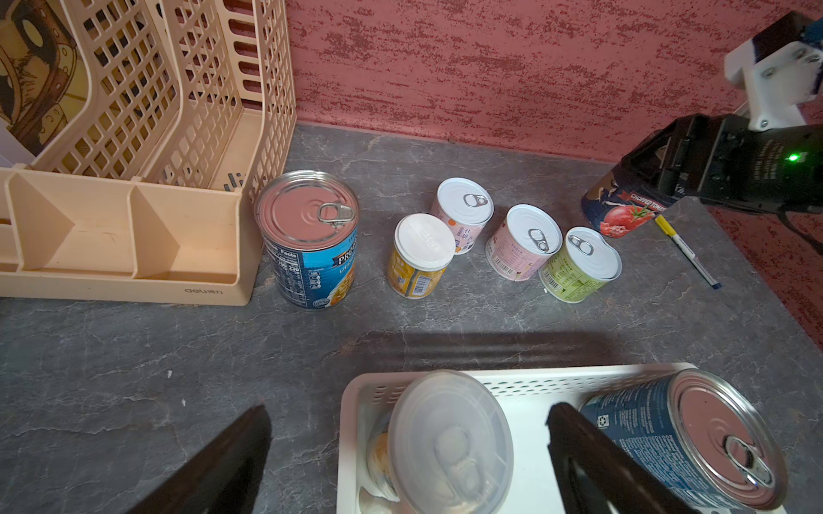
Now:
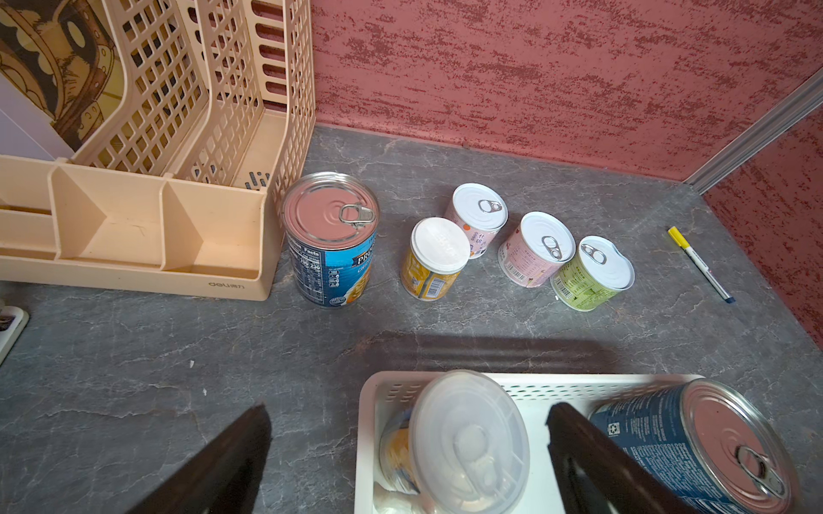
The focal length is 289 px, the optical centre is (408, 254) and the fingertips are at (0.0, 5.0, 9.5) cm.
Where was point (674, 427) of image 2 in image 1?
[661, 419]
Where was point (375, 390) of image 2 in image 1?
[358, 394]
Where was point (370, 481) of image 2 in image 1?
[354, 487]
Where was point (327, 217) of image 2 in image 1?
[305, 217]
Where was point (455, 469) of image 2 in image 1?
[435, 474]
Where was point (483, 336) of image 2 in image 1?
[472, 332]
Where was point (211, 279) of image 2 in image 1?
[186, 285]
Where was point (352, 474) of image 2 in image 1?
[336, 480]
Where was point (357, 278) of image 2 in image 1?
[340, 279]
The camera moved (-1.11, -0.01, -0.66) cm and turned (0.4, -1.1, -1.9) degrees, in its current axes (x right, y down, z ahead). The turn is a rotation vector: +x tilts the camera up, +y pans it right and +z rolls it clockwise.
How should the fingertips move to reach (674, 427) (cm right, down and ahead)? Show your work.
Match in image 1: (661, 419)
Lens distortion: small
Corrected for the turn = (661, 419) rotated by (-0.4, 1.1, 1.9) degrees = (666, 433)
Parallax in x = 666 − 674 = -8 px, too small to triangulate
Depth ≈ 22.0 cm
Right of the camera ≈ 20.3 cm
Down from the camera ≈ 12.4 cm
Offset = (right, down, depth) − fingertips = (20.3, 12.4, 22.0) − (0.0, 5.0, 9.5) = (20.3, 7.4, 12.5) cm
If I closed now, would that point be between the fingertips? no
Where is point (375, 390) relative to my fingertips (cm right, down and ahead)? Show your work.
Match in image 1: (358, 394)
Lens distortion: small
Corrected for the turn = (358, 394) rotated by (-0.4, 1.1, 1.9) degrees = (359, 394)
Parallax in x = 359 − 375 = -16 px
Pixels from centre = 359 − 408 = -49 px
Depth = (focal length × move right − pixels from centre × move ahead) ÷ parallax = (289 × (-1.11) − (-49) × (-0.66)) ÷ (-16) = (-320.79 − 32.34) ÷ (-16) = -353.13 ÷ (-16) = 22.1 cm
Right of the camera ≈ -2.5 cm
Down from the camera ≈ 9.7 cm
Offset = (right, down, depth) − fingertips = (-2.5, 9.7, 22.1) − (0.0, 5.0, 9.5) = (-2.5, 4.7, 12.6) cm
If I closed now, would that point be between the fingertips? no
